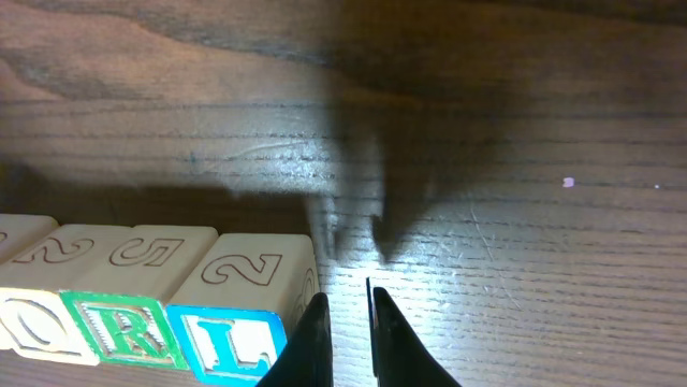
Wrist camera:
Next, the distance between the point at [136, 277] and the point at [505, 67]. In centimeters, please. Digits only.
10.2

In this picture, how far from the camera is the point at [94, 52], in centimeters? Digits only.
8.8

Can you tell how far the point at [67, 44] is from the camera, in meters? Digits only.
0.088

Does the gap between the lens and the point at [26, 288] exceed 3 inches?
Yes

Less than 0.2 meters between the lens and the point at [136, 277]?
Yes

